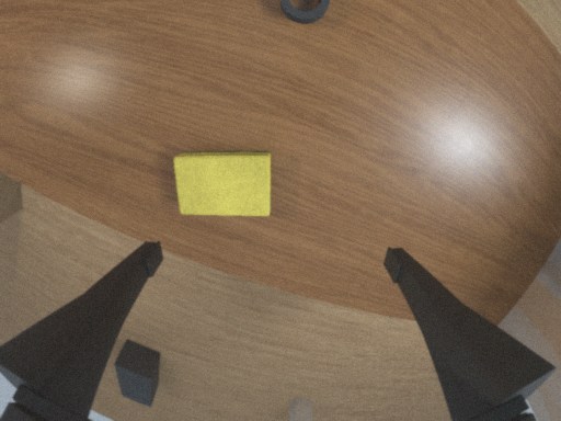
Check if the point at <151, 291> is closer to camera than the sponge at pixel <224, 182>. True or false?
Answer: false
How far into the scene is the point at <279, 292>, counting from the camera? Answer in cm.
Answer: The camera is 118.4 centimeters from the point at <279, 292>.
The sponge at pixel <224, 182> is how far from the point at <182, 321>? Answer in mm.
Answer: My estimate is 1299 millimeters.
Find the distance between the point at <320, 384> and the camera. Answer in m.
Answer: Its depth is about 1.558 meters.
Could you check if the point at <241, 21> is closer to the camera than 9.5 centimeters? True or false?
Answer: false
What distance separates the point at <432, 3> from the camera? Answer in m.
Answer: Approximately 0.204 meters.
